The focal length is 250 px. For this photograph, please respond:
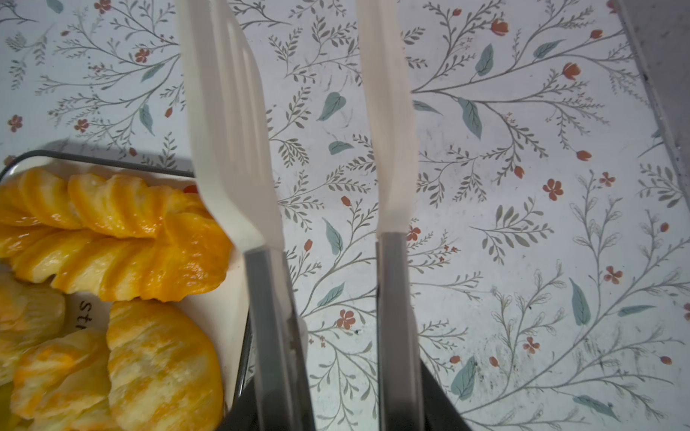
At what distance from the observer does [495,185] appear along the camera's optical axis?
0.22m

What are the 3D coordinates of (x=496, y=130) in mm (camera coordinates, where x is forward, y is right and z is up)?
(229, 138, 73)

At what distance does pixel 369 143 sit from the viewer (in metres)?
0.23

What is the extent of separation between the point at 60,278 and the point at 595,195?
447 mm

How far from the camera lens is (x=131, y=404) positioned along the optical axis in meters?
0.17

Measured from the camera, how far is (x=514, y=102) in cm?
23.1

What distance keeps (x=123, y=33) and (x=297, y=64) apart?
0.19 m

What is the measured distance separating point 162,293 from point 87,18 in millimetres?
299

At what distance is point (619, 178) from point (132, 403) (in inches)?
16.29

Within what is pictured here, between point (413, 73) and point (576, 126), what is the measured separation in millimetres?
152

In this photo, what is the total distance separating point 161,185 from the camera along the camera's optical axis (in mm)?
214

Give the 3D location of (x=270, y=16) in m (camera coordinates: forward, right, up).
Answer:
(0.255, -0.076, 0.191)

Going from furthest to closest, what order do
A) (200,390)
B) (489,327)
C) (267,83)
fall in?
(267,83) > (489,327) > (200,390)

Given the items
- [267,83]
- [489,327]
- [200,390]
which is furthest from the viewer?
[267,83]

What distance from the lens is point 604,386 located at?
0.20 metres

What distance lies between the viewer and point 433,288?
21.7 cm

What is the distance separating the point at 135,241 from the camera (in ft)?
0.68

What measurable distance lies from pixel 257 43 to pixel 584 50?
0.31 meters

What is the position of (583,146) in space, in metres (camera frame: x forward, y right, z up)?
(0.223, 0.212, 0.057)

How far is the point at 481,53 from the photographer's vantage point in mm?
238

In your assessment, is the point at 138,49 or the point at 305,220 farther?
the point at 138,49

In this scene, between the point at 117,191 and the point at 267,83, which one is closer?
the point at 117,191

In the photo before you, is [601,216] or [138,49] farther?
[138,49]
